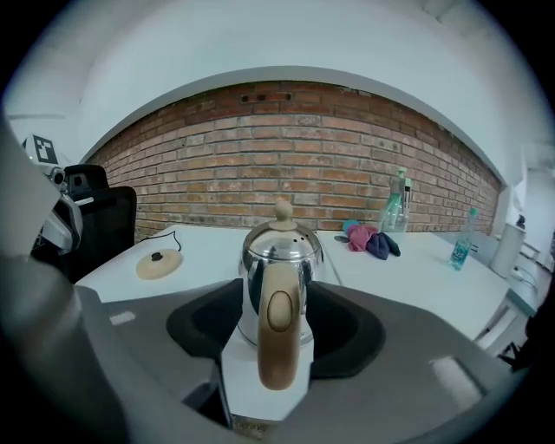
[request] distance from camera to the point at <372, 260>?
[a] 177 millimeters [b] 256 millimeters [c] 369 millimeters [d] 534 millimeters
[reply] c
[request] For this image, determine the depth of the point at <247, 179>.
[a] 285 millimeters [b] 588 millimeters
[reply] b
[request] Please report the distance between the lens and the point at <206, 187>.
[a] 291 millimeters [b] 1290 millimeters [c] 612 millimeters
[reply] c
